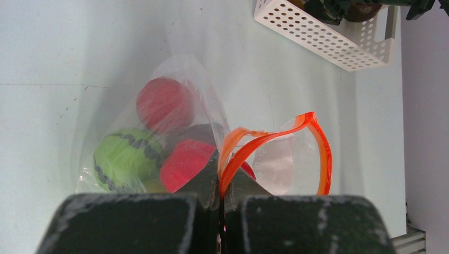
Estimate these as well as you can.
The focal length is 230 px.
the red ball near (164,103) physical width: 3 inches
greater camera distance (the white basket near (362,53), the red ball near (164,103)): the white basket
